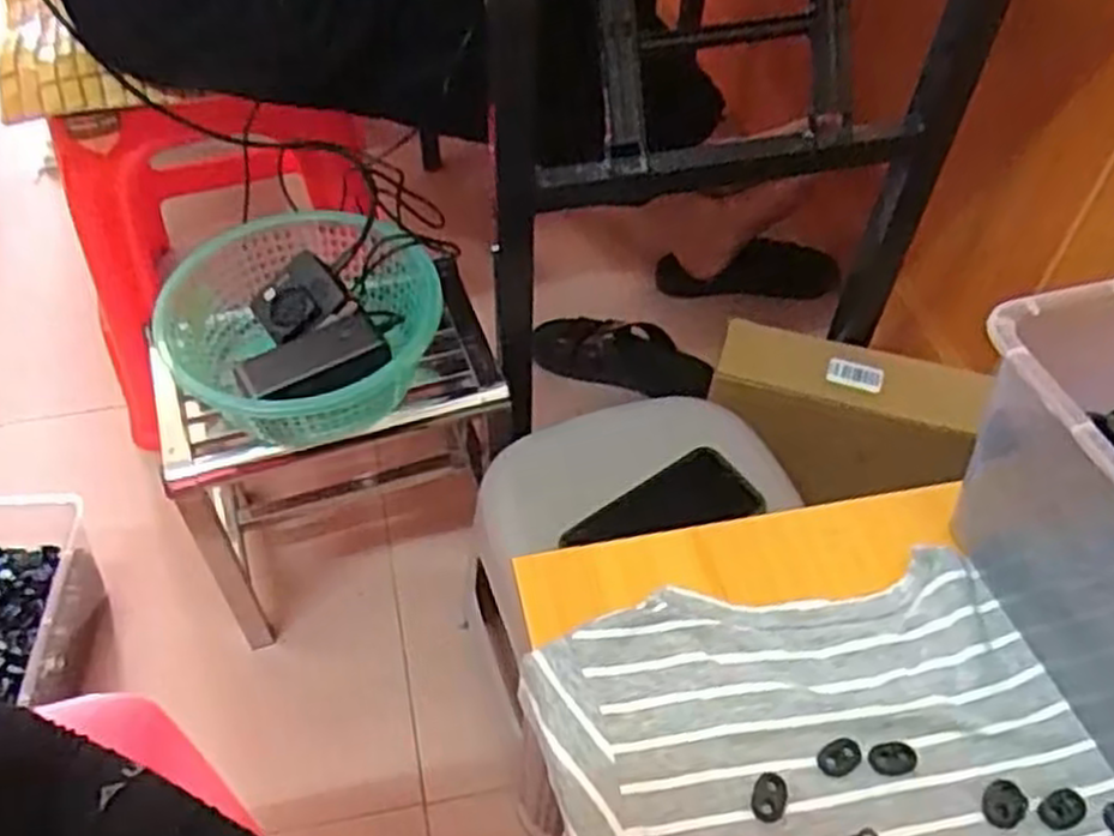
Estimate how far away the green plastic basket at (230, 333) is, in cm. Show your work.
Opposite edges: (151, 324), (441, 324)
True size ≈ 26.1 cm
Apparent size = 441 − 151 = 290 px
Focal length ≈ 940 px
Distance = focal length × true size ÷ apparent size = 940 × 26.1 ÷ 290 = 84.6 cm
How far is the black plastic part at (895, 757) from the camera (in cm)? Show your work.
Opposite edges: (867, 759), (918, 759)
True size ≈ 2.4 cm
Apparent size = 918 − 867 = 51 px
Distance = focal length × true size ÷ apparent size = 940 × 2.4 ÷ 51 = 44.2 cm
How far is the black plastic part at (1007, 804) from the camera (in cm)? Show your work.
Opposite edges: (1005, 779), (1005, 830)
True size ≈ 2.3 cm
Apparent size = 830 − 779 = 51 px
Distance = focal length × true size ÷ apparent size = 940 × 2.3 ÷ 51 = 42.4 cm
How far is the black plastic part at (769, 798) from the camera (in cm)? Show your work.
Opposite edges: (769, 772), (769, 824)
True size ≈ 2.4 cm
Apparent size = 824 − 772 = 52 px
Distance = focal length × true size ÷ apparent size = 940 × 2.4 ÷ 52 = 43.4 cm
